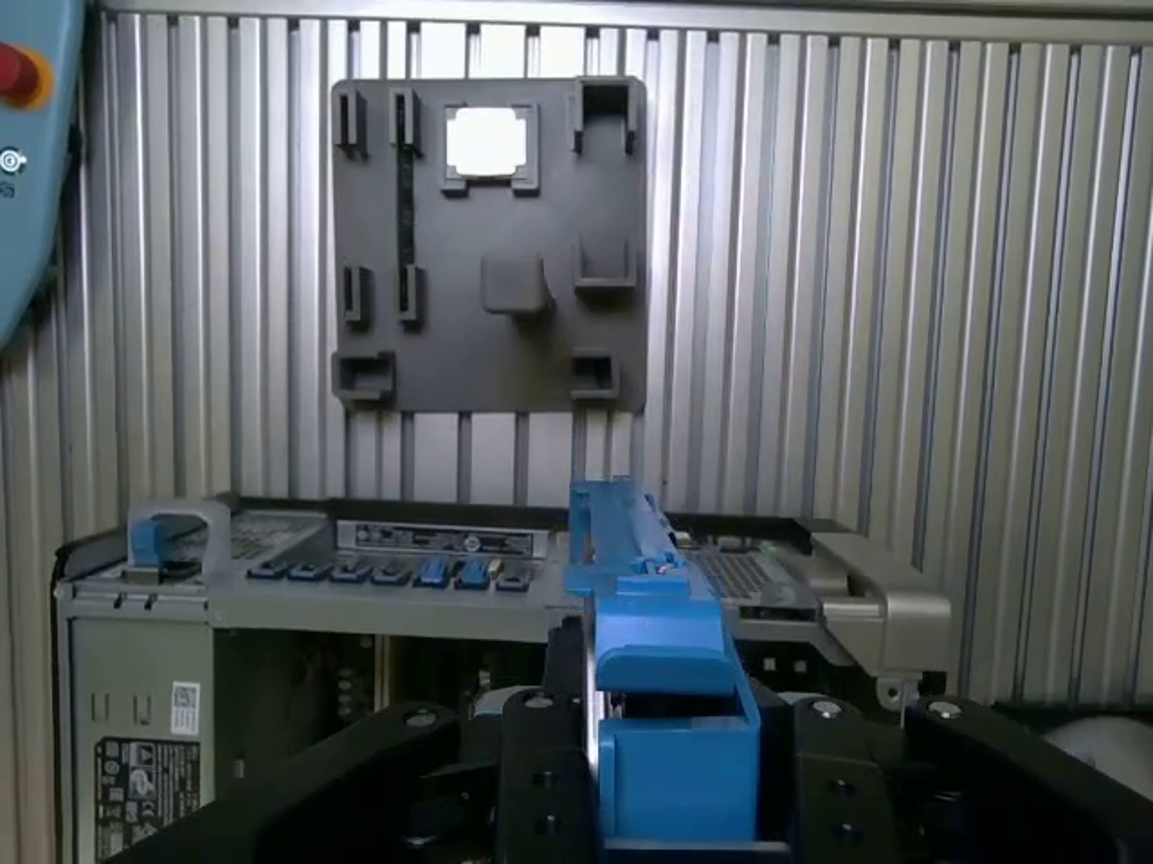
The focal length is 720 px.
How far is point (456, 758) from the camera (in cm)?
11.0
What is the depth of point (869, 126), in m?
0.471
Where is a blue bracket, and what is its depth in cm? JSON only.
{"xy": [678, 774], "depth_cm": 10.4}
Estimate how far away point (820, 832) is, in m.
0.080
